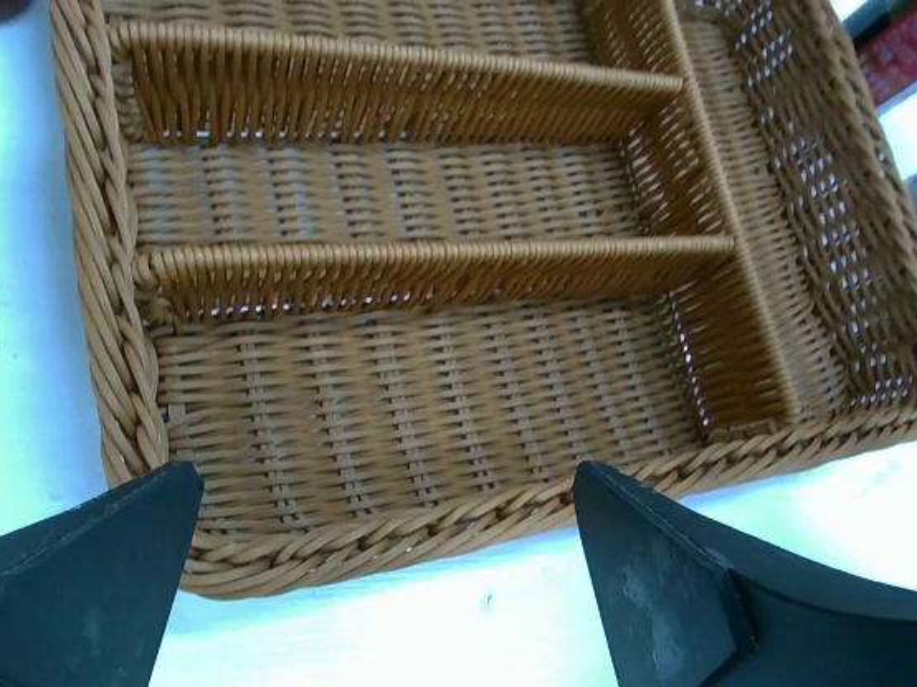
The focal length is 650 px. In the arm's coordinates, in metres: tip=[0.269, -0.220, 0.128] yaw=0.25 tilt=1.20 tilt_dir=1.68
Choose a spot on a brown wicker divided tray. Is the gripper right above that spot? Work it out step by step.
Brown wicker divided tray: pixel (418, 256)
Where the gripper would land: (292, 526)
Gap right in the image ≈ 0.031 m
Gap up in the image ≈ 0.091 m
Image right, in the arm's axes = (cos(yaw), sin(yaw)) = (cos(0.25), sin(0.25)) = (0.969, 0.247)
Image up, in the arm's axes = (-sin(yaw), cos(yaw)) = (-0.247, 0.969)
Move = gap right × image right + gap up × image up = 0.031 × (0.969, 0.247) + 0.091 × (-0.247, 0.969) = (0.008, 0.096) m
Target = tip + move = (0.269, -0.220) + (0.008, 0.096) = (0.277, -0.124) m
Length of the move = √(0.008² + 0.096²) = 0.096 m
Lined up (within 0.02 m)? 0.096 ≥ 0.02, so no
